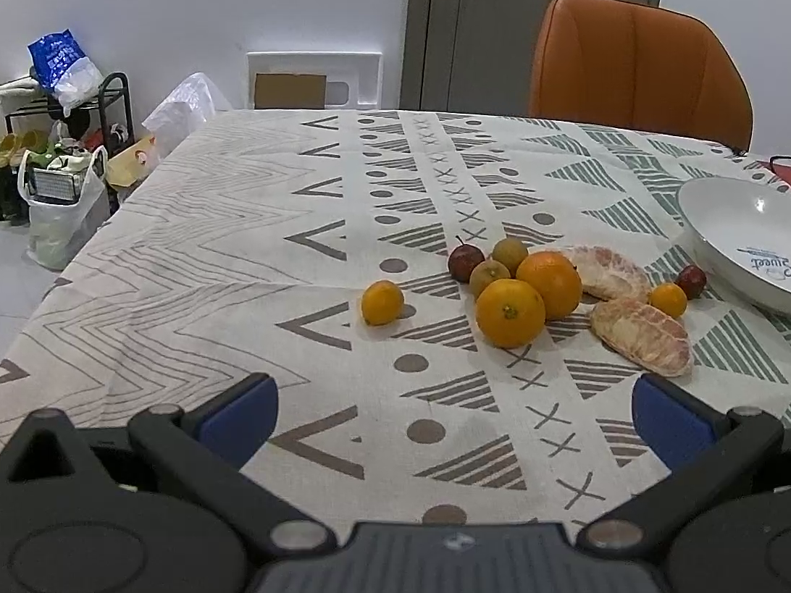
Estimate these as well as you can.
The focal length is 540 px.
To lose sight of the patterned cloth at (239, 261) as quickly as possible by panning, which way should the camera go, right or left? Right.
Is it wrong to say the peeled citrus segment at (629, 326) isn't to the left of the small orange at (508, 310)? No.
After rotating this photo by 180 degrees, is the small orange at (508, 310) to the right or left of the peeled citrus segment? Right.
